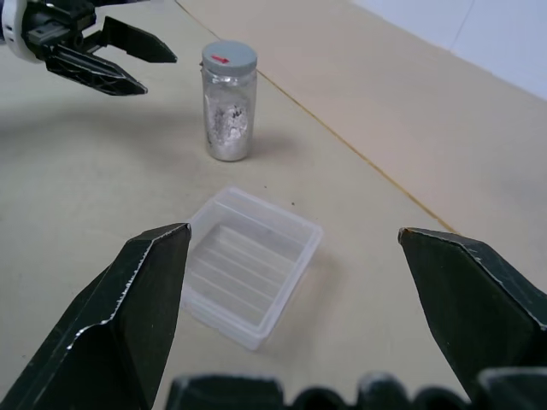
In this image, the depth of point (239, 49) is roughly 31.4 centimetres.
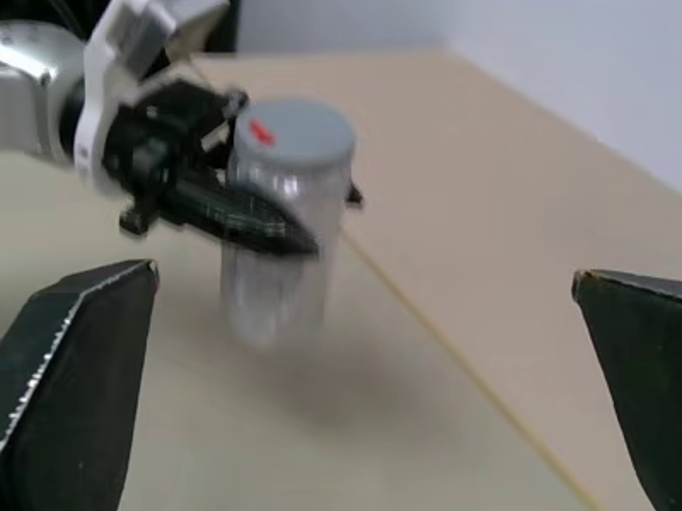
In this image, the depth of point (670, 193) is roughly 69.8 centimetres.
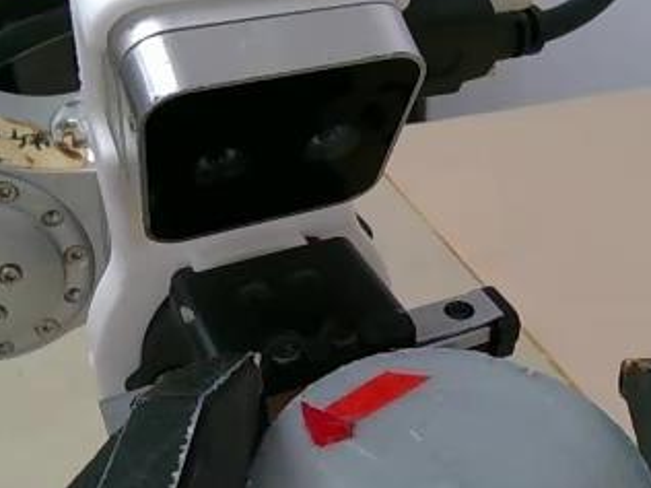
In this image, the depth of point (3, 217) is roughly 18.9 centimetres.
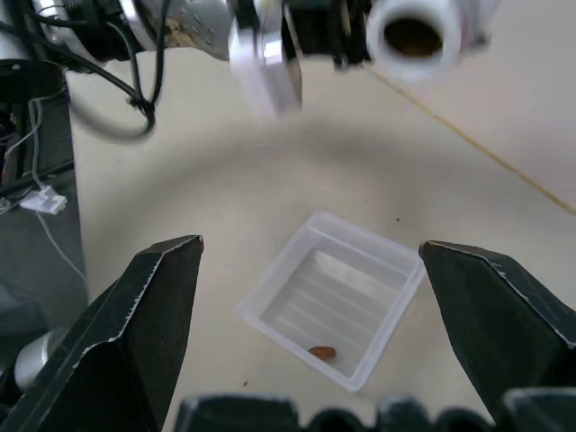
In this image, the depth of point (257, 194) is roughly 36.0 centimetres.
